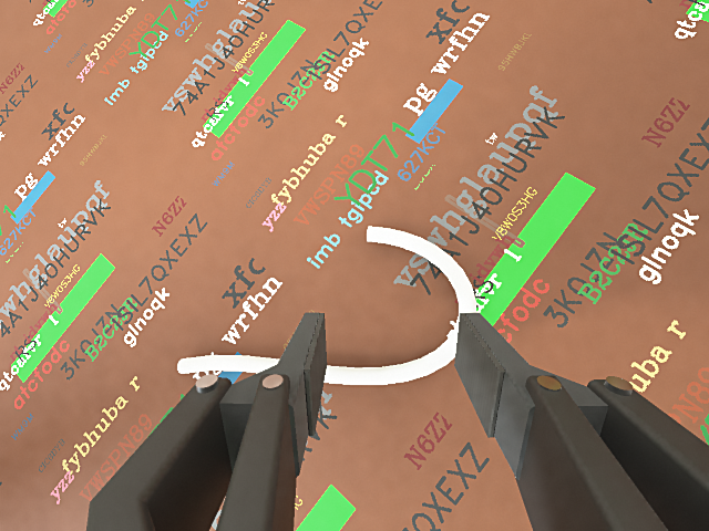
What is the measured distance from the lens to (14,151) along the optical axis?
0.19 metres

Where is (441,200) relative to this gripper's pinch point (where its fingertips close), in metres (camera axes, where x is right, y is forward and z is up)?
(0.026, 0.027, 0.057)

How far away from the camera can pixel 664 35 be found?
0.13 meters

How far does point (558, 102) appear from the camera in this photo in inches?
5.29

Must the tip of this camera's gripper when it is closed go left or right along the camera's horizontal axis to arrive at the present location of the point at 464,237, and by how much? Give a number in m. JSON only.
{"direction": "right", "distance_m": 0.035}

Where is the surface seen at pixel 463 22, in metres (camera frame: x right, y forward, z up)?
(0.054, 0.149, 0.121)

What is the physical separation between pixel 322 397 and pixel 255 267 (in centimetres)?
6.9

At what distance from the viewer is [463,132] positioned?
0.458ft

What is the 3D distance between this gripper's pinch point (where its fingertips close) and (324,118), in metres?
0.12

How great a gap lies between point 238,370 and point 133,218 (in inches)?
4.11

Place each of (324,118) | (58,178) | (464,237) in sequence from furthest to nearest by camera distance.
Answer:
(58,178), (324,118), (464,237)

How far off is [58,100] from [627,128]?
1.022 feet

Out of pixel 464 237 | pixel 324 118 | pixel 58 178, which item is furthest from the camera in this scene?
pixel 58 178

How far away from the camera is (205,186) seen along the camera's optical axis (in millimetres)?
158

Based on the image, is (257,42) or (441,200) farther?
(257,42)

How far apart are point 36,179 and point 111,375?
0.429ft

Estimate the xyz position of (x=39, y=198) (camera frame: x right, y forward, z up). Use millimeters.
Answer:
(-186, 176, 40)

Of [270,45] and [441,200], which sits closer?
[441,200]

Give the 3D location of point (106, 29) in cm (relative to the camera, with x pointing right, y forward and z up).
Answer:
(-15.8, 19.0, 15.1)

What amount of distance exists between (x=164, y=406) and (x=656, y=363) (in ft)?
0.68

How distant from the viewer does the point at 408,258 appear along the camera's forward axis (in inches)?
5.29

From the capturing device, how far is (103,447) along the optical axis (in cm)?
14.4

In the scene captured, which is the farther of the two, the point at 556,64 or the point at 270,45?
the point at 270,45

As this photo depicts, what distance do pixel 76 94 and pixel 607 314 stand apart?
307mm

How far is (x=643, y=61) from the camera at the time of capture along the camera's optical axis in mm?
131

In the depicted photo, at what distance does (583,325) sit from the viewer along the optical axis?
11.8cm
